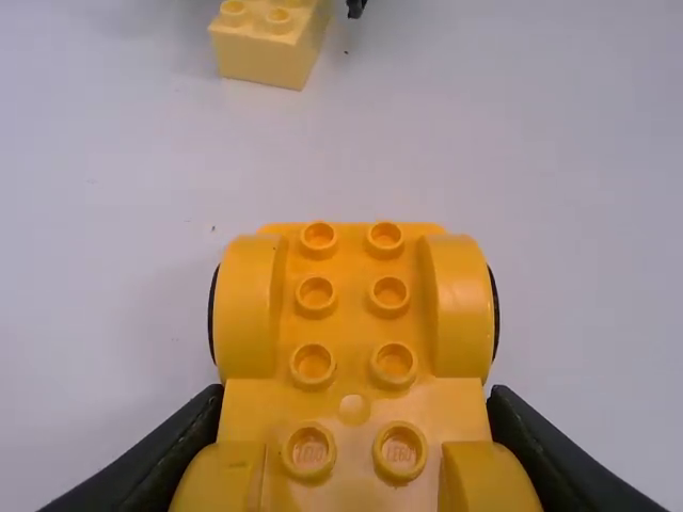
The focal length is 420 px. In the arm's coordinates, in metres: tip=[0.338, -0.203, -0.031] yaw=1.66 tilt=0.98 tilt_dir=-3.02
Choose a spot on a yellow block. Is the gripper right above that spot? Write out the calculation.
Yellow block: at (267, 40)
Spot straight below the gripper: (352, 411)
Gap right in the picture ~ -0.029 m
Gap up in the picture ~ 0.118 m
Picture right, in the arm's axes = (cos(yaw), sin(yaw)) = (cos(1.66), sin(1.66)) = (-0.089, 0.996)
Picture up, in the arm's axes = (-sin(yaw), cos(yaw)) = (-0.996, -0.089)
Move = gap right * picture right + gap up * picture up = -0.029 * (-0.089, 0.996) + 0.118 * (-0.996, -0.089) = (-0.115, -0.039) m
New position = tip + move = (0.338, -0.203) + (-0.115, -0.039) = (0.223, -0.242) m
Length of the move = sqrt((-0.115)**2 + (-0.039)**2) = 0.121 m
Lined up (within 0.02 m)? 0.121 >= 0.02, so no
